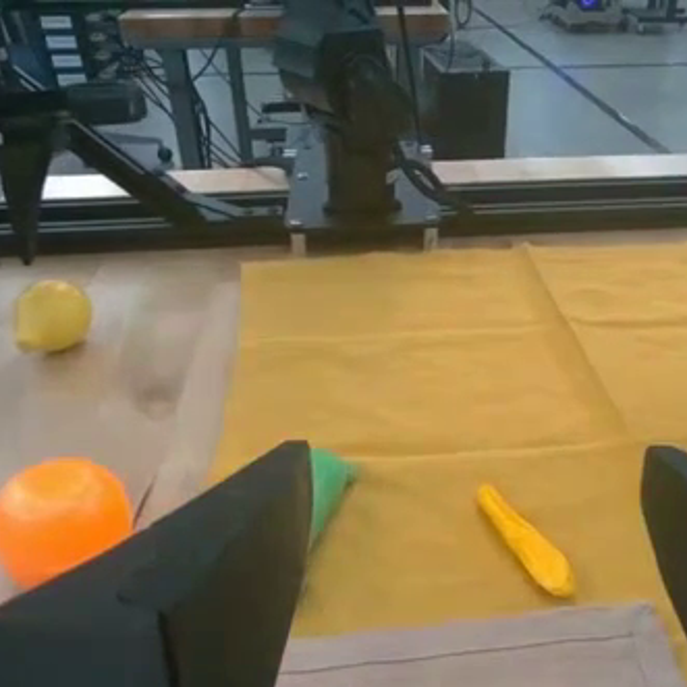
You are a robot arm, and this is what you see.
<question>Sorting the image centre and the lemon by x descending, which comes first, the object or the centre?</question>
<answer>the centre</answer>
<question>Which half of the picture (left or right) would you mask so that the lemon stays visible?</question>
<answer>right</answer>
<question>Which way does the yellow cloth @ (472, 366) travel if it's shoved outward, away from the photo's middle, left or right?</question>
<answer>right</answer>
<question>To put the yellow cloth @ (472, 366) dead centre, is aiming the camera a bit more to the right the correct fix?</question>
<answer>yes</answer>
